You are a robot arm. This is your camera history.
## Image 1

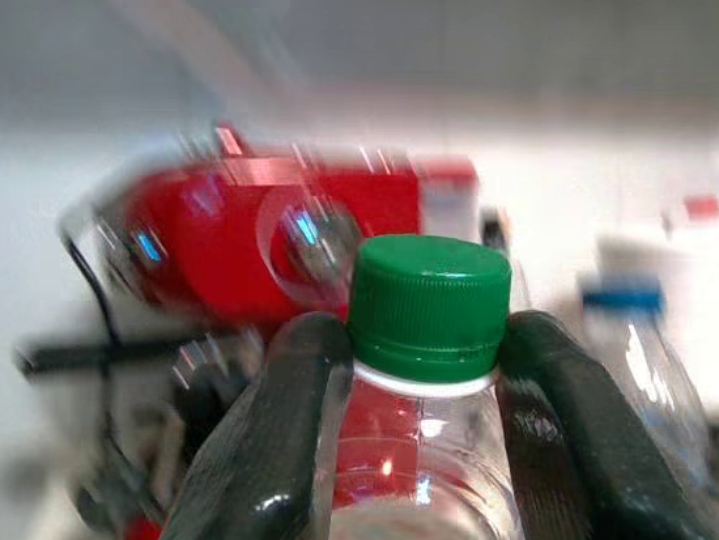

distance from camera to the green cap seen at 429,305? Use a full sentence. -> The green cap seen at 429,305 has a depth from the camera of 0.084 meters.
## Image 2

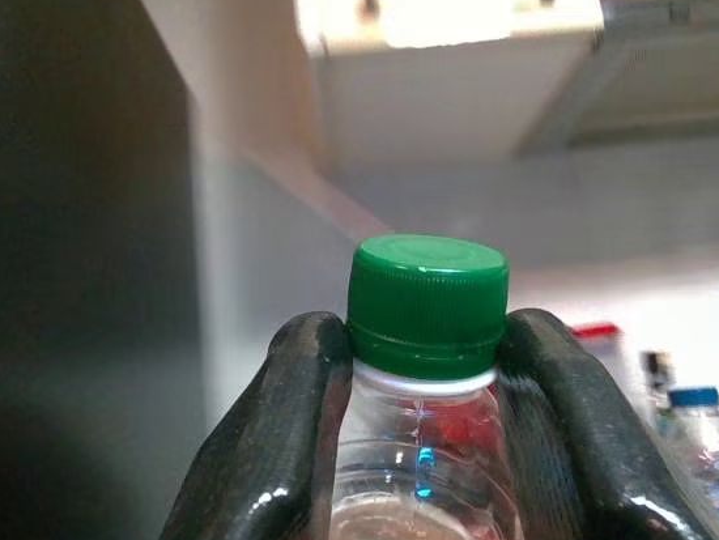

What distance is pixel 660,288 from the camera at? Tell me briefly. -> Pixel 660,288 sits 0.810 meters from the camera.
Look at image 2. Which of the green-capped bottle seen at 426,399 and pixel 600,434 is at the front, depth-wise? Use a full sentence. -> Of the two, the green-capped bottle seen at 426,399 and pixel 600,434, the one nearest the camera is pixel 600,434.
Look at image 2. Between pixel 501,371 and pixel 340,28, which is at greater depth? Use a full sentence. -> Comparing pixel 340,28 and pixel 501,371, the more distant object is pixel 340,28.
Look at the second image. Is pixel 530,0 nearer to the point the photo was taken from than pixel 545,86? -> yes
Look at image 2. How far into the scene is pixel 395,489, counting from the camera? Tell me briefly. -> The photo places pixel 395,489 at a depth of 0.108 meters.
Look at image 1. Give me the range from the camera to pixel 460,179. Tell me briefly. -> From the lens, pixel 460,179 is about 0.390 meters away.
